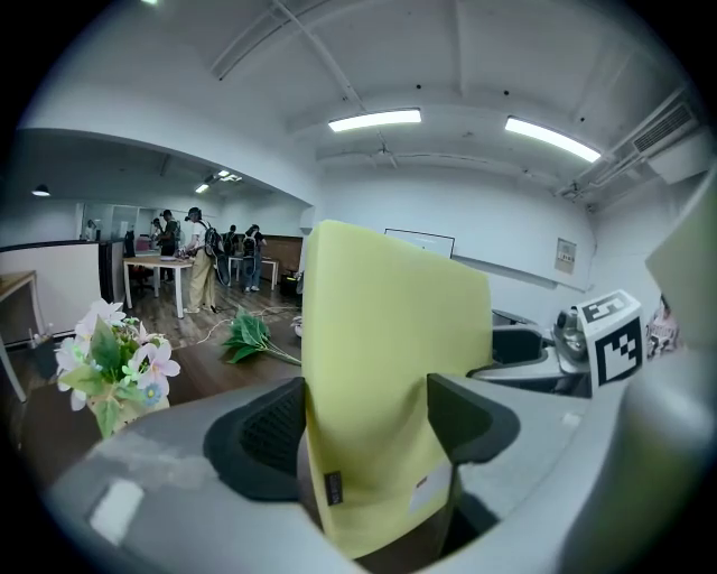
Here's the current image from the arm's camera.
the point at 255,211 depth estimate:
4.42 meters
measured depth of the point at 277,179:
2.46 meters
depth reading for the point at 292,305:
3.10 meters
the point at 382,174 camera distance:
2.91 meters
Euclidean distance the point at 255,211 to the point at 277,179:
2.72 meters
